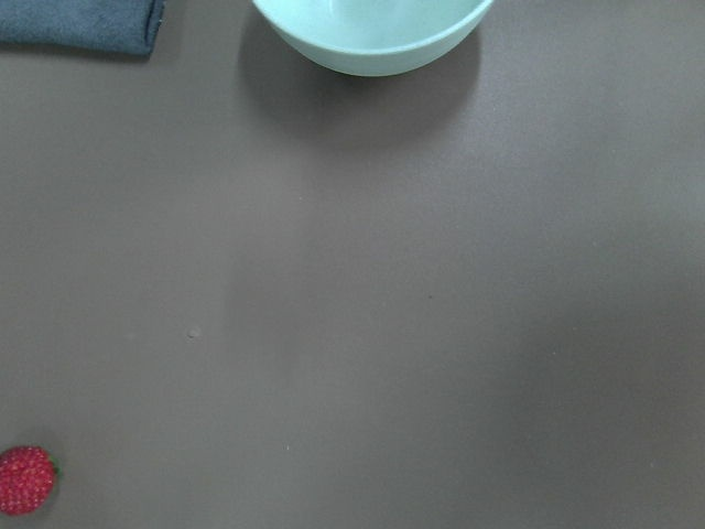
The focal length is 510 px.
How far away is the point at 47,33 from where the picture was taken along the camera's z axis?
0.293m

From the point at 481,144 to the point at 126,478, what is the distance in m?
0.254

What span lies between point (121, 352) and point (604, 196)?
0.266 metres

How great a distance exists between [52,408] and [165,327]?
7.3 cm

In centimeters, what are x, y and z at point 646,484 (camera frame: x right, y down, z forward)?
(13.8, 10.4, 23.9)

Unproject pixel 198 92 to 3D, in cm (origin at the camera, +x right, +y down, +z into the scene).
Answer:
(-8.9, -9.8, 29.3)

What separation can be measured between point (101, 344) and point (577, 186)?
0.265m

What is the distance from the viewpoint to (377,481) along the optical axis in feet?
0.819

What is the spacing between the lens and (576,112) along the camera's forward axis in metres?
0.272

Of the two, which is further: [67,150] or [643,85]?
[67,150]

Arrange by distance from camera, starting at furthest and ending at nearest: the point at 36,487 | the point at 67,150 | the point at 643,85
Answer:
the point at 67,150, the point at 643,85, the point at 36,487

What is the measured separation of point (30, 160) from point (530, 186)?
0.283 m

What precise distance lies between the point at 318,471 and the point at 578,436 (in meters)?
0.127

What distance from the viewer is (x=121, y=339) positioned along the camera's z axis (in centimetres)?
27.2

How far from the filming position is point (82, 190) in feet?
0.948

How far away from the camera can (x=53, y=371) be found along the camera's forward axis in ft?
0.893

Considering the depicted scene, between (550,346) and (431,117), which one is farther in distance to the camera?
(431,117)

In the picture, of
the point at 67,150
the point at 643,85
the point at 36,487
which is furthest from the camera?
the point at 67,150

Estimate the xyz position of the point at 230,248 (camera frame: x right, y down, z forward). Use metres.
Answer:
(-0.067, -0.008, 0.276)

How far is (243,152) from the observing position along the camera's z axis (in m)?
0.284

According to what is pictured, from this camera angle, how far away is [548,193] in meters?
0.266

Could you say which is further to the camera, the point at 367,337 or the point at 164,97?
the point at 164,97

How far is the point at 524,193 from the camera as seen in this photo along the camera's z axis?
10.52 inches
